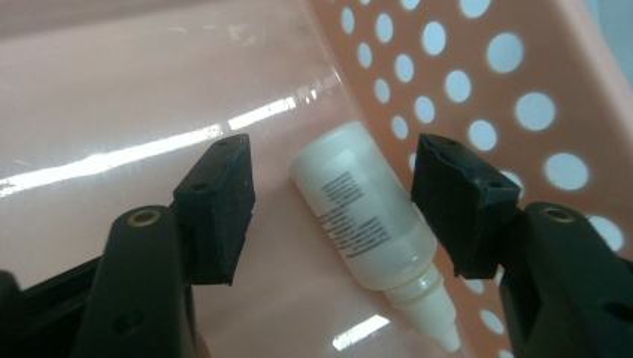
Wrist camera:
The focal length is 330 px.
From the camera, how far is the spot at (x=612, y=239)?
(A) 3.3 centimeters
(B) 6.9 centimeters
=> B
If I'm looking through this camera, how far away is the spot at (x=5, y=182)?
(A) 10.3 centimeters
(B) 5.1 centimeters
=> A
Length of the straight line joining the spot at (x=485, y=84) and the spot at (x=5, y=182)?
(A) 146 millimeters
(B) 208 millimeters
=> A
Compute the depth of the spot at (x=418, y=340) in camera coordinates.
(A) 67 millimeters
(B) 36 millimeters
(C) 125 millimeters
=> C
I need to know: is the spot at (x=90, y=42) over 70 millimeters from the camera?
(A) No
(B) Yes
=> B
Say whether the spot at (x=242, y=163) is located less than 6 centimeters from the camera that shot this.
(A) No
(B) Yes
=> A
